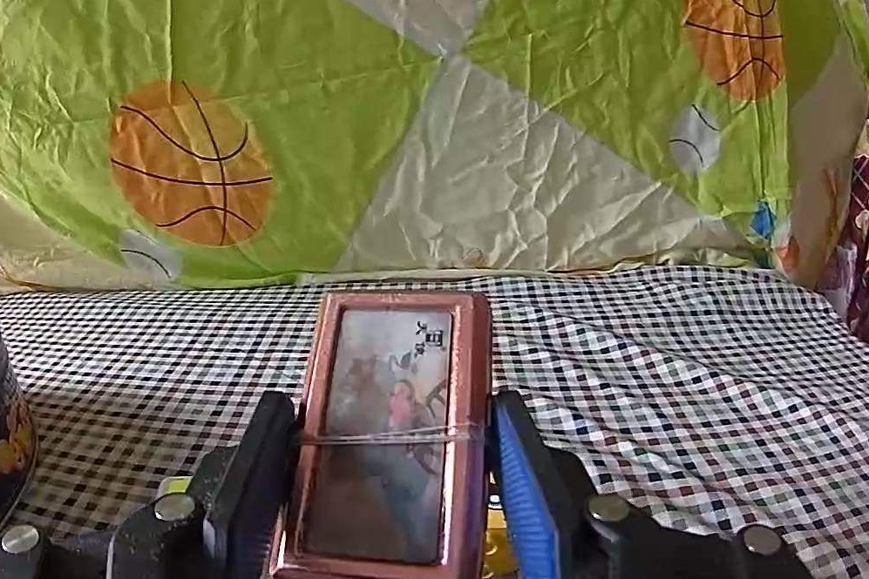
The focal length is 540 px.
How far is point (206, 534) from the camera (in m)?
0.07
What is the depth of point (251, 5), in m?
0.41
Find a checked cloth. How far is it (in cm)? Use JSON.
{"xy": [722, 399], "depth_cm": 29.0}
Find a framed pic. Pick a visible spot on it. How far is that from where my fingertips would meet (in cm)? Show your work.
Where the fingertips would meet: pixel (391, 413), depth: about 12.9 cm
Framed pic: pixel (388, 501), depth: about 10.0 cm
Ahead = object depth - fingertip depth = 10.0 - 12.9 = -2.9 cm
Right of the fingertips: about -0.1 cm
Down from the fingertips: about 1.1 cm
Total distance = sqrt(ahead^2 + right^2 + down^2) = sqrt((-2.9)^2 + (-0.1)^2 + 1.1^2) = 3.1 cm
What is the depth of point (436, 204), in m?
0.48
